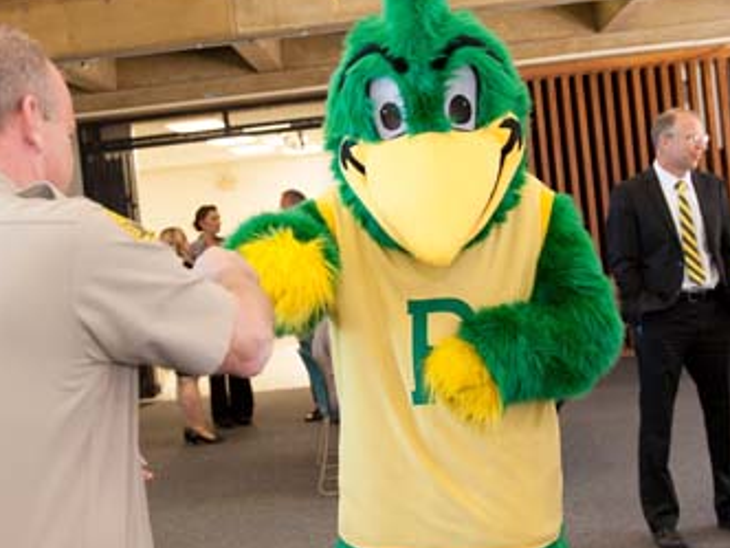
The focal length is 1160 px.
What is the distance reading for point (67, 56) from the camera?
6250 millimetres

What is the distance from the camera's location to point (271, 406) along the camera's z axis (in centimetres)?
961

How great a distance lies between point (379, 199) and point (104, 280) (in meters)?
0.79

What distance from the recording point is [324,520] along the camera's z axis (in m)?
5.72

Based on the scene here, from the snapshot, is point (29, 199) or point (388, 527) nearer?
point (29, 199)

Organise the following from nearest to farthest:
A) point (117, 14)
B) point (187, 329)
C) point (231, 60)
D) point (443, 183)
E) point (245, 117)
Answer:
1. point (187, 329)
2. point (443, 183)
3. point (117, 14)
4. point (231, 60)
5. point (245, 117)

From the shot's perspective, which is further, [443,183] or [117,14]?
[117,14]

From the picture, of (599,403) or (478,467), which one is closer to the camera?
(478,467)

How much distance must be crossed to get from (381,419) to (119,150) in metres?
9.75

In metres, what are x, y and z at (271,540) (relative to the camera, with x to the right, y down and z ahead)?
(-0.44, 1.24, 5.42)

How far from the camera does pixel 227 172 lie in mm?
18001

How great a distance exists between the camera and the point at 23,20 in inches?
249

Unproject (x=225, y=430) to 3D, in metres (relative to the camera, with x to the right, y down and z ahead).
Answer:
(-1.04, 1.16, 8.61)

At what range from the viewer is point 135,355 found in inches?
57.7

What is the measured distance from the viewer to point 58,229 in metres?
1.43

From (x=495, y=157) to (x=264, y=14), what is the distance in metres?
4.37

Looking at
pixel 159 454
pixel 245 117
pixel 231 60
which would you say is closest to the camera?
pixel 159 454

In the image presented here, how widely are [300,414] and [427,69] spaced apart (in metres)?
7.01

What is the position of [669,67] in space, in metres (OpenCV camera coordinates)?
(2.81, -1.91, 10.88)

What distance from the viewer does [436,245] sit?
206cm

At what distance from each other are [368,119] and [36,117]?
802 millimetres

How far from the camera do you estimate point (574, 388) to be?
2.10 m

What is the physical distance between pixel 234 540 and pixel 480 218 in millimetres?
3728
